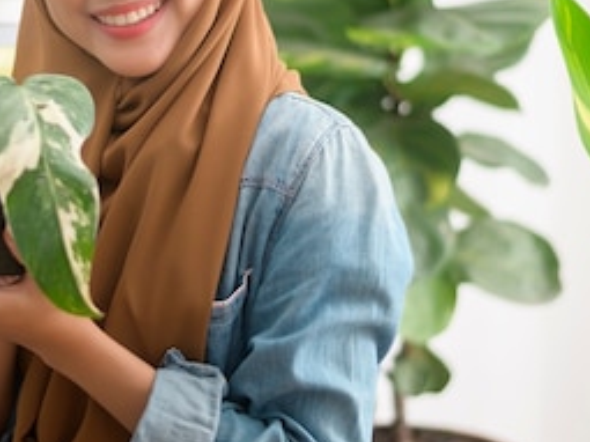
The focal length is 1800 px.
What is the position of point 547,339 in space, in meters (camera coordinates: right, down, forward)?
(0.41, 0.19, 2.97)

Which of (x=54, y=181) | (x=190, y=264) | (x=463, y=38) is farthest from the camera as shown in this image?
(x=463, y=38)

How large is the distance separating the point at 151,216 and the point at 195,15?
161mm

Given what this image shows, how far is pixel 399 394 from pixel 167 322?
1182 millimetres

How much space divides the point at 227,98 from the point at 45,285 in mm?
318

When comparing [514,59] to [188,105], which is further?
[514,59]

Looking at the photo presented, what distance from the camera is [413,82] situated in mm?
2351

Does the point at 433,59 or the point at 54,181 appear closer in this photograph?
the point at 54,181

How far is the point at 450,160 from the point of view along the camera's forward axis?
7.55ft

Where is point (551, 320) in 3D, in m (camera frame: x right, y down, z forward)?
(0.42, 0.16, 2.96)

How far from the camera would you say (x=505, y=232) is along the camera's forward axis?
2.43 meters

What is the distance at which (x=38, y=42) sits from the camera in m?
1.41

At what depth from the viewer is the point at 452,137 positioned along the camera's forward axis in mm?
2333

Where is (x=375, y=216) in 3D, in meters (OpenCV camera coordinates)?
(0.06, 0.00, 1.33)

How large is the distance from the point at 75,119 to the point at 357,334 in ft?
0.99

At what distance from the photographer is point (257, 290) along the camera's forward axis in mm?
1330

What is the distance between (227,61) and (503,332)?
1.59m

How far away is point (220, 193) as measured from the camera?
4.30 feet

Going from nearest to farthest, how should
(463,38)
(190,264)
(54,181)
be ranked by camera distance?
(54,181), (190,264), (463,38)

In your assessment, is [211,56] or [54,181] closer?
[54,181]

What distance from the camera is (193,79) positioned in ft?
4.44

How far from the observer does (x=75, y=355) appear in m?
1.24

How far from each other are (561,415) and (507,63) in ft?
2.78
